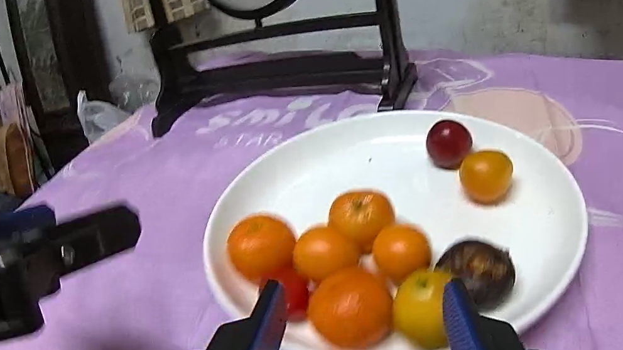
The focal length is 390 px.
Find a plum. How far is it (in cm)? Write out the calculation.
Pixel: (448, 143)
Edge pixels: (433, 162), (462, 125)
Apparent size = sqrt((462 - 433)**2 + (162 - 125)**2) = 47 px
Real size ~ 3.9 cm
Depth = focal length * real size / apparent size = 390 * 3.9 / 47 = 32.4 cm
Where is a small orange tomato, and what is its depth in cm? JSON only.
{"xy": [486, 175], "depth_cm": 25.8}
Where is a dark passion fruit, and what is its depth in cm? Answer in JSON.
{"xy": [479, 267], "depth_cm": 19.2}
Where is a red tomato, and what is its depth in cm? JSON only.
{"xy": [296, 293], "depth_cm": 19.7}
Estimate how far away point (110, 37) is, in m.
1.24
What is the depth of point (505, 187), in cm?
26.0
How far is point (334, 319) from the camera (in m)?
0.17
